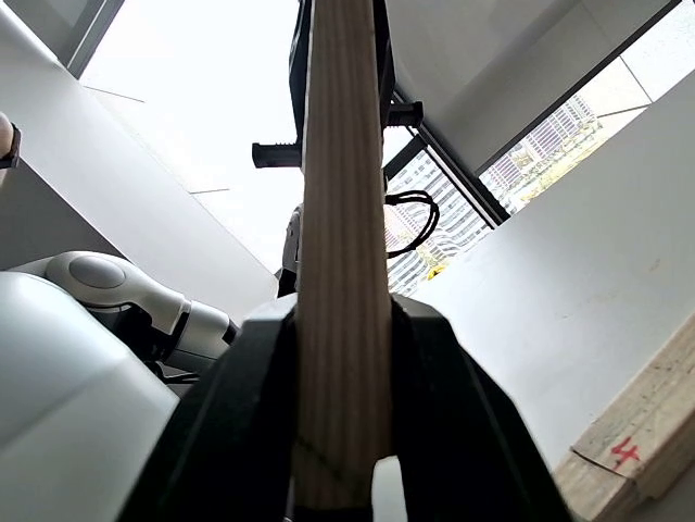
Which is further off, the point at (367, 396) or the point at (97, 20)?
The point at (97, 20)
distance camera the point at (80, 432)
157 millimetres
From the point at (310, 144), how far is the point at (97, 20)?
1951 millimetres
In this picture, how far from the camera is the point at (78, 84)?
1339 millimetres
